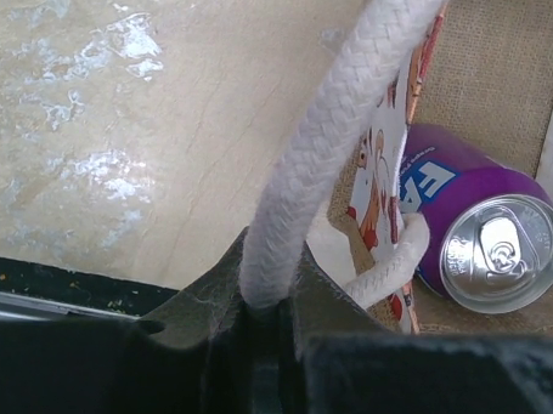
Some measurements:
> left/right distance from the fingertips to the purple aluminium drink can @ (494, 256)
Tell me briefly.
For the purple aluminium drink can @ (494, 256): 3.4 inches right.
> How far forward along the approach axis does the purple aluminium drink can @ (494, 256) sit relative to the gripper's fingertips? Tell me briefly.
0.6 inches in the pointing direction.
